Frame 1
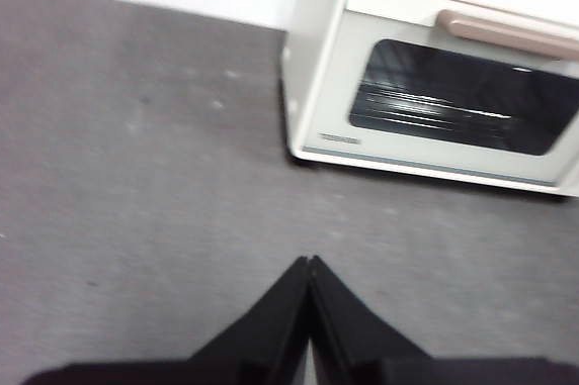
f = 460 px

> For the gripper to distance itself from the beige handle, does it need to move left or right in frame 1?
left
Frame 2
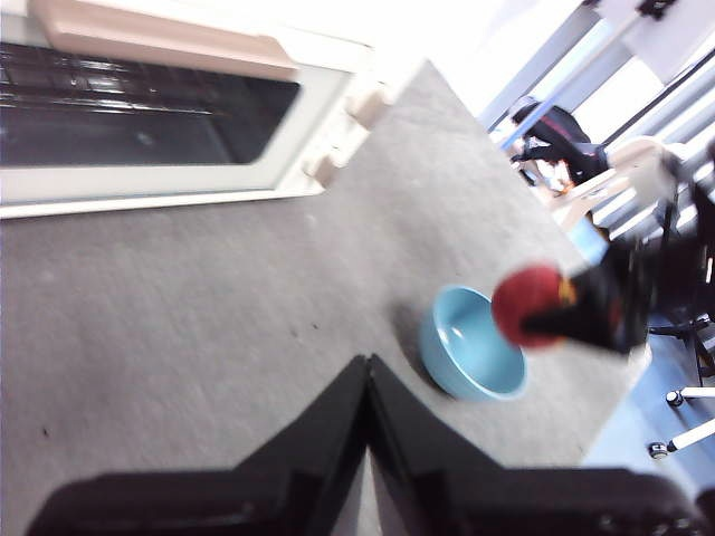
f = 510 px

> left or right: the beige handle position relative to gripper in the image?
left
